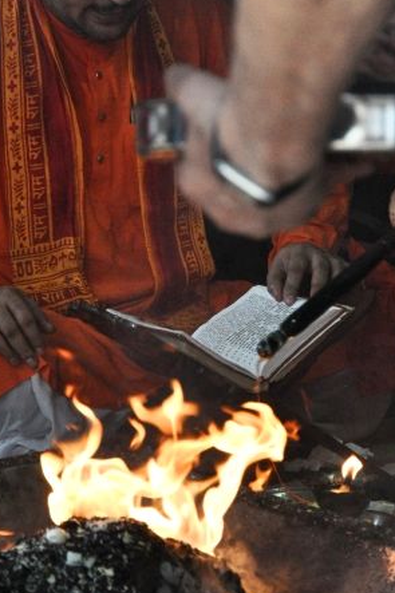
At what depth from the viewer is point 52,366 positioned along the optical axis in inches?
165

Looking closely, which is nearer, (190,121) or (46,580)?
(190,121)

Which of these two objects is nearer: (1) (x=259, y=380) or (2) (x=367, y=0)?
(2) (x=367, y=0)

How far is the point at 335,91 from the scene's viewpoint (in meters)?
1.15

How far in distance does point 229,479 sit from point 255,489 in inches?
3.0

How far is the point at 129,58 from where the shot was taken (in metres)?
4.76

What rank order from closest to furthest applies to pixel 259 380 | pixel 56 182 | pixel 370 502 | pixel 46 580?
pixel 46 580 < pixel 370 502 < pixel 259 380 < pixel 56 182

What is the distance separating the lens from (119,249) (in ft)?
15.4

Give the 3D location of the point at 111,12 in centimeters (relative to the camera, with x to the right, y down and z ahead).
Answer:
(-28, -94, 452)

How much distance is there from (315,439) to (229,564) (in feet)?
2.51

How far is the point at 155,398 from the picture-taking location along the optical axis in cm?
424

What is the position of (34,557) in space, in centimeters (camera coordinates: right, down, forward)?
(-29, 46, 242)

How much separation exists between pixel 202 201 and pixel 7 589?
4.14ft

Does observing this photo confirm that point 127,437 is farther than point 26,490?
Yes

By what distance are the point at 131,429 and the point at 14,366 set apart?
0.40m

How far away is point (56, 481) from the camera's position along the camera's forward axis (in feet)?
9.67

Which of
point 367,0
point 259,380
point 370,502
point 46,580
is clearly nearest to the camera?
point 367,0

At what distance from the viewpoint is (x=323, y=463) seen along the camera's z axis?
3488mm

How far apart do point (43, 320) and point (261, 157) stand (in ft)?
9.34

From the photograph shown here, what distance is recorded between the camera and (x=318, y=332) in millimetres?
3949

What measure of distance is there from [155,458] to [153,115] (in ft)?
6.25

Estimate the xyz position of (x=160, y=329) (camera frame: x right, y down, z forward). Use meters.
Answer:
(-0.11, 0.09, 3.86)

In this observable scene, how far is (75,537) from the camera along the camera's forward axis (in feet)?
8.14
